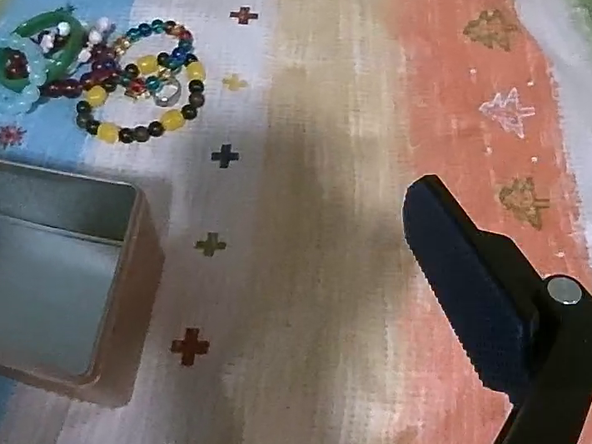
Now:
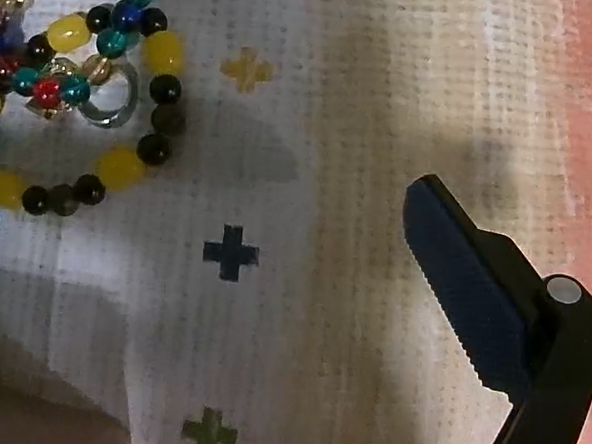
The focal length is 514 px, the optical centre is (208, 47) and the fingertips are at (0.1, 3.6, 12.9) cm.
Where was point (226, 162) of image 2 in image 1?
[223, 119]
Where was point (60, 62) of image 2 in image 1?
[144, 74]
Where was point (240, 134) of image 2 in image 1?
[230, 107]
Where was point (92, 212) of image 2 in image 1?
[156, 139]
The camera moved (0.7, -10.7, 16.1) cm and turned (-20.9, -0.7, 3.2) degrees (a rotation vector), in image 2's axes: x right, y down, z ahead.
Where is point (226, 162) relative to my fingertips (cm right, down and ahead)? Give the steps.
Match in image 1: (223, 119)
Lens distortion: small
Corrected for the turn = (223, 119) rotated by (20.9, 0.7, -3.2) degrees = (228, -72)
Disparity in y = -72 − 162 = -234 px
Pixels from centre = -72 − 47 = -119 px
Depth = (focal length × move down − pixels from centre × move ahead) / disparity = (514 × (-10.7) − (-119) × 16.1) / (-234) = (-5499.8 − (-1915.9)) / (-234) = -3583.9 / (-234) = 15.3 cm
Right of the camera = (x − centre x) × depth / focal length = (226 − 208) × 15.3 / 514 = 0.5 cm
Down from the camera = (y − centre y) × depth / focal length = (162 − 47) × 15.3 / 514 = 3.4 cm
From the fingertips = (right, down, depth) − fingertips = (0.5, 3.4, 15.3) − (0.1, 3.6, 12.9) = (0.4, -0.2, 2.4) cm
Between the fingers? no
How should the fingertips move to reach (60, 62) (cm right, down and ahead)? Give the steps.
Match in image 1: (144, 74)
Lens distortion: small
Corrected for the turn = (144, 74) rotated by (20.9, 0.7, -3.2) degrees = (144, -115)
Disparity in y = -115 − 62 = -177 px
Pixels from centre = -115 − 47 = -162 px
Depth = (focal length × move down − pixels from centre × move ahead) / disparity = (514 × (-10.7) − (-162) × 16.1) / (-177) = (-5499.8 − (-2608.2)) / (-177) = -2891.6 / (-177) = 16.3 cm
Right of the camera ≈ -4.9 cm
Down from the camera ≈ 0.5 cm
From the fingertips = (right, down, depth) − fingertips = (-4.9, 0.5, 16.3) − (0.1, 3.6, 12.9) = (-5.0, -3.1, 3.4) cm
Between the fingers? no
